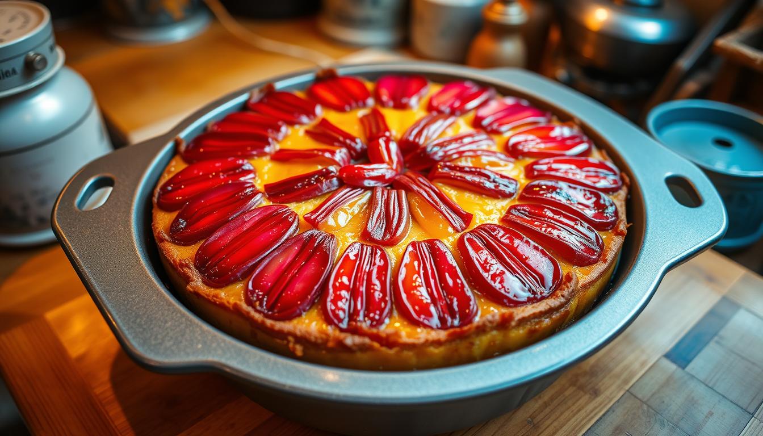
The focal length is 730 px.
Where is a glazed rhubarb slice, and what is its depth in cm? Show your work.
Location: (507, 265)
Edges: (458, 240), (554, 289)
Apparent size = √((554 − 458)² + (289 − 240)²) = 108 px
True size ≈ 5.1 cm
Depth = focal length × true size / apparent size = 730 × 5.1 / 108 = 34.5 cm
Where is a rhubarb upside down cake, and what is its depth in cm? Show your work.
Location: (389, 223)
Edges: (152, 220), (625, 223)
Apparent size = √((625 − 152)² + (223 − 220)²) = 473 px
True size ≈ 24.0 cm
Depth = focal length × true size / apparent size = 730 × 24.0 / 473 = 37.0 cm
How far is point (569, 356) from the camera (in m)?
0.305
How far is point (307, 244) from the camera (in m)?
0.355
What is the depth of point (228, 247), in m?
0.355
